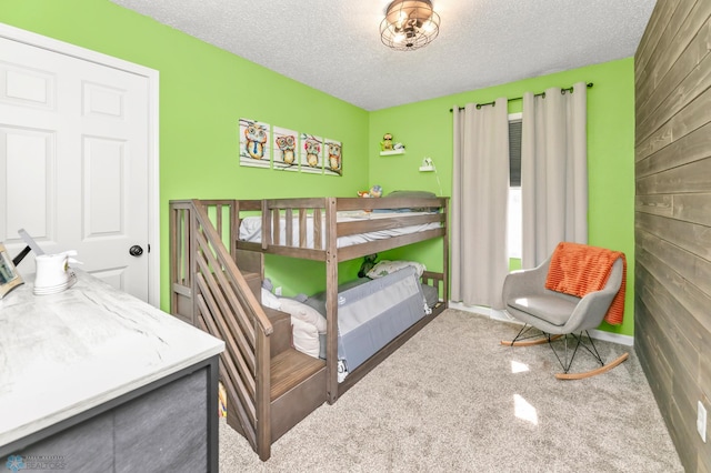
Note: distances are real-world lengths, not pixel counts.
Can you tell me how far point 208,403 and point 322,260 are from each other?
119 centimetres

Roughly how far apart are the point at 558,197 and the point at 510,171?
1.76 feet

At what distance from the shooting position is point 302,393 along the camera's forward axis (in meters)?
1.79

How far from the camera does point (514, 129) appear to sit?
10.5 ft

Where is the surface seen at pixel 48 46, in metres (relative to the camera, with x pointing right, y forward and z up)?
(-1.67, 1.73, 1.04)

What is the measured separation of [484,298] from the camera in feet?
11.0

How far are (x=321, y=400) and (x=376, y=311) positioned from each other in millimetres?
840

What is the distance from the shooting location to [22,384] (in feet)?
2.00

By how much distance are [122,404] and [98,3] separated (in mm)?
2374

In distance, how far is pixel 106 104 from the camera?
1960 mm

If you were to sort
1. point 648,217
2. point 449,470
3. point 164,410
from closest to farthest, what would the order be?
1. point 164,410
2. point 449,470
3. point 648,217

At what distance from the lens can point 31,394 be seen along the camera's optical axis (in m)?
0.59

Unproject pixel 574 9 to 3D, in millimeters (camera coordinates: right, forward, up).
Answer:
(1383, 2006, 1433)

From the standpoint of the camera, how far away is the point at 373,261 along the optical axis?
404 centimetres

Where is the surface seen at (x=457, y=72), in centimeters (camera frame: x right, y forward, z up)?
(93, 291, 150)

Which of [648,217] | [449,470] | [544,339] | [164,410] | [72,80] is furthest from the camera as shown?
[544,339]

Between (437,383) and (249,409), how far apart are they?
4.02ft

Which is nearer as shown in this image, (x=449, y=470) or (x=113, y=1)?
(x=449, y=470)

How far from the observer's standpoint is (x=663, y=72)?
1822 millimetres

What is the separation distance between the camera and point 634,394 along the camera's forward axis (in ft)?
6.56

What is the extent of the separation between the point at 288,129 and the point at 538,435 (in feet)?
9.77

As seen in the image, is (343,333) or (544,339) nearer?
(343,333)
